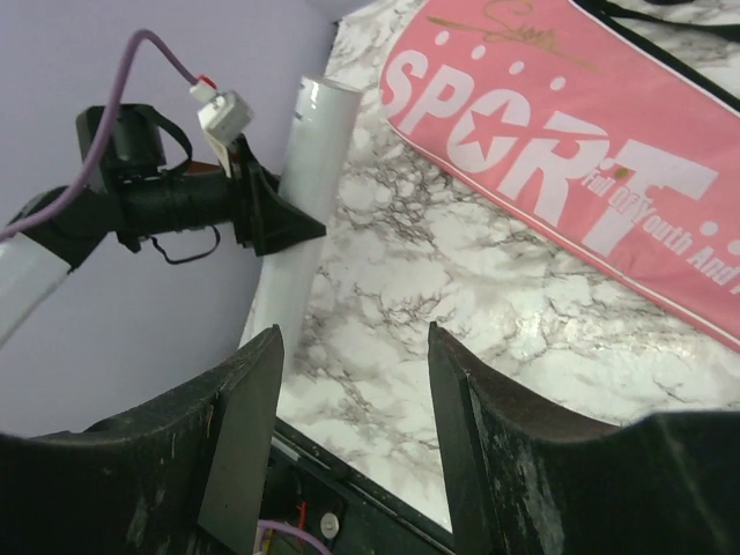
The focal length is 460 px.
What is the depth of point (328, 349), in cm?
63.5
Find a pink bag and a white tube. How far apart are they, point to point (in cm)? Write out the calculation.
Pink bag: pixel (602, 141), depth ≈ 42.6 cm
White tube: pixel (327, 106), depth ≈ 45.8 cm
Gap across the image ≈ 26.7 cm
Depth gap = 45.8 - 42.6 = 3.2 cm
Distance = √(gap across the image² + depth gap²) = √(26.7² + 3.2²) = 26.9 cm
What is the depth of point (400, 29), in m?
0.713
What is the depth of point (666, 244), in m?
0.372
